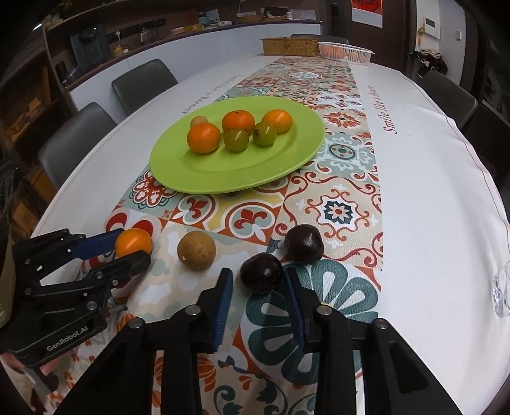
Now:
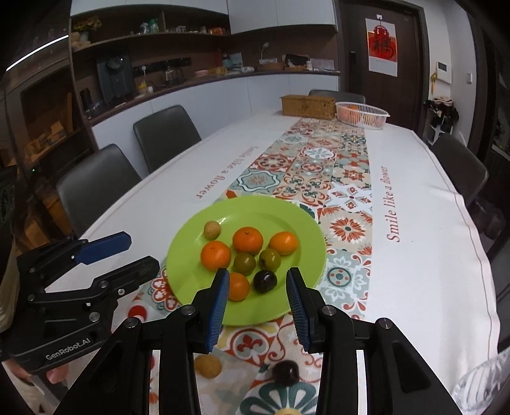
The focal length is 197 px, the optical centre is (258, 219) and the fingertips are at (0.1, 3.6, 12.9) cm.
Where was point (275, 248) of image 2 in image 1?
[269, 122]
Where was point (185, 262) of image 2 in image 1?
[171, 154]
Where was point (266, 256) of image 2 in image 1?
[259, 127]
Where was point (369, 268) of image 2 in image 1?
[372, 148]
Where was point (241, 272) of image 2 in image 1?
[233, 148]
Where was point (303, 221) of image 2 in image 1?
[295, 107]
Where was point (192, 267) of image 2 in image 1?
[177, 157]
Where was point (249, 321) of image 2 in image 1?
[246, 186]
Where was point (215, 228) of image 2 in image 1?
[202, 120]
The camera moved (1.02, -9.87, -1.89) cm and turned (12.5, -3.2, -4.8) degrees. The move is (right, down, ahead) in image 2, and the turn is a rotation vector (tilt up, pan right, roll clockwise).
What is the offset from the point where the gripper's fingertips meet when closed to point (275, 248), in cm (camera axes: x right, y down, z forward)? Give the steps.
In image 1: (269, 122)
Lens distortion: too large to triangulate
Depth ~ 25.0 cm
Right of the camera = (x - centre x) * depth / focal length = (275 - 258) * 25.0 / 197 = 2.2 cm
Down from the camera = (y - centre y) * depth / focal length = (248 - 219) * 25.0 / 197 = 3.7 cm
From the fingertips = (right, down, depth) - fingertips = (2.2, 3.7, 25.0) - (0.1, 3.6, 12.9) = (2.1, 0.1, 12.1) cm
Between the fingers? no
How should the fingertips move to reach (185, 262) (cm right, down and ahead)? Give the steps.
In image 1: (171, 154)
Lens distortion: too large to triangulate
Depth ~ 25.8 cm
Right of the camera ~ -10.1 cm
Down from the camera ~ 6.0 cm
From the fingertips = (right, down, depth) - fingertips = (-10.1, 6.0, 25.8) - (0.1, 3.6, 12.9) = (-10.2, 2.4, 12.9) cm
Between the fingers? no
